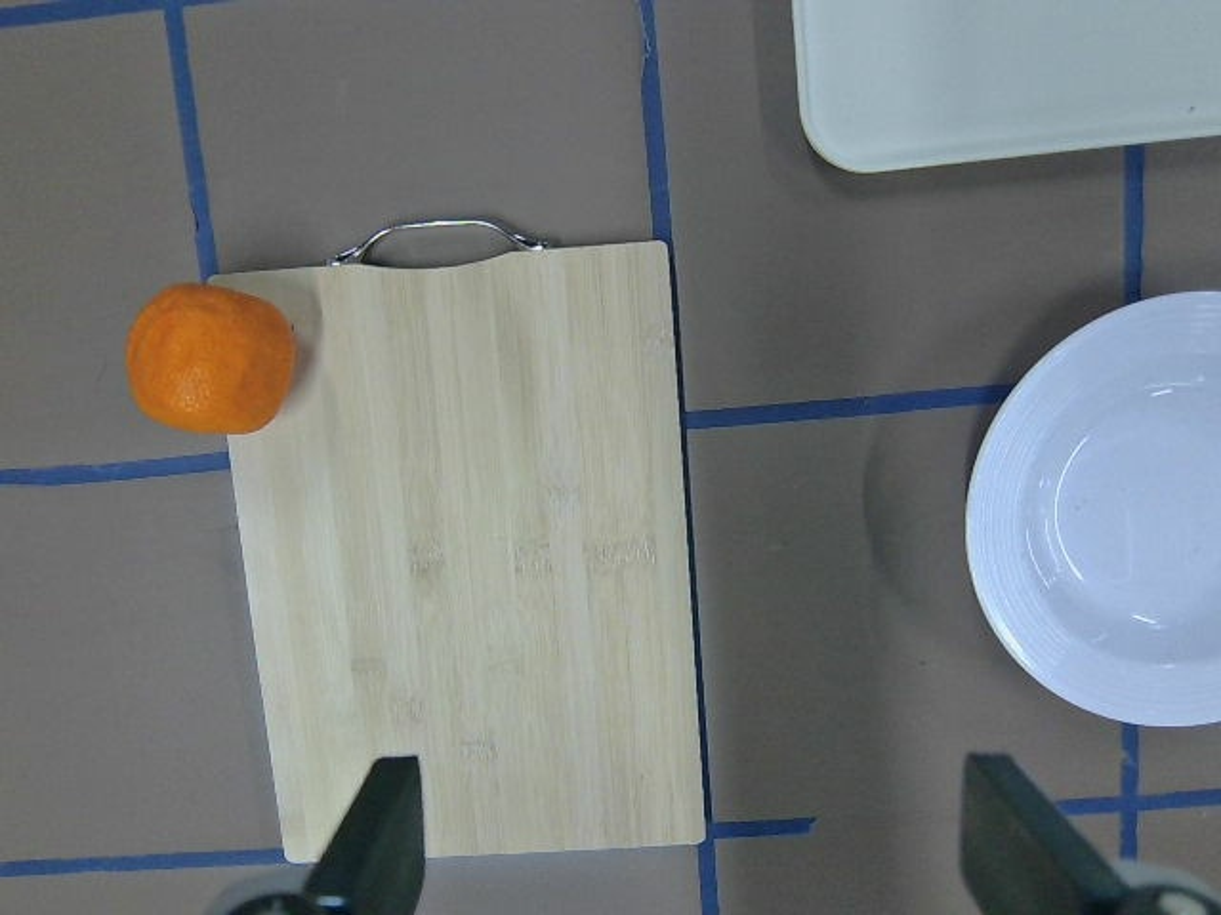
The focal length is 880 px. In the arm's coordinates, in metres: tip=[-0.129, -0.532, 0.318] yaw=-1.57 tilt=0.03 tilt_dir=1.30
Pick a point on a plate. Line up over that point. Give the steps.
Plate: pixel (1096, 481)
Going straight down, the gripper lands at: (660, 505)
Error right in the image ≈ 0.231 m
Error up in the image ≈ 0.009 m
Image right, in the arm's axes = (cos(yaw), sin(yaw)) = (cos(-1.57), sin(-1.57)) = (0.001, -1.000)
Image up, in the arm's axes = (-sin(yaw), cos(yaw)) = (1.000, 0.001)
Move = error right × image right + error up × image up = 0.231 × (0.001, -1.000) + 0.009 × (1.000, 0.001) = (0.009, -0.231) m
Goal = tip + move = (-0.129, -0.532) + (0.009, -0.231) = (-0.120, -0.763) m
Distance to move = √(0.009² + (-0.231)²) = 0.231 m
Lined up already (within 0.02 m)? 0.231 ≥ 0.02, so no
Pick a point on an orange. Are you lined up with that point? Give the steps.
Orange: pixel (210, 347)
Going straight down, the gripper lands at: (660, 505)
Error right in the image ≈ -0.202 m
Error up in the image ≈ 0.086 m
Image right, in the arm's axes = (cos(yaw), sin(yaw)) = (cos(-1.57), sin(-1.57)) = (0.001, -1.000)
Image up, in the arm's axes = (-sin(yaw), cos(yaw)) = (1.000, 0.001)
Move = error right × image right + error up × image up = -0.202 × (0.001, -1.000) + 0.086 × (1.000, 0.001) = (0.086, 0.202) m
Goal = tip + move = (-0.129, -0.532) + (0.086, 0.202) = (-0.043, -0.330) m
Distance to move = √(0.086² + 0.202²) = 0.220 m
Lined up (within 0.02 m)? 0.220 ≥ 0.02, so no
